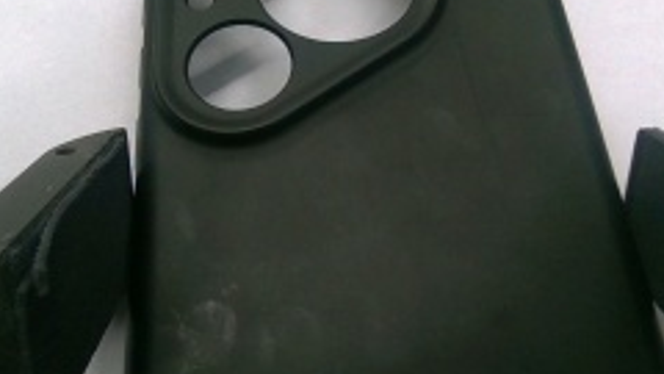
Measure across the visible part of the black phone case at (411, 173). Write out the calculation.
Actual span: about 6.8 cm
Opposite edges: (139, 173), (610, 173)
Span in the image = 610 - 139 = 471 px
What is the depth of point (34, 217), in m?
0.065
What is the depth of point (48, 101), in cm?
11.4
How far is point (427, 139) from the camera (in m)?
0.088
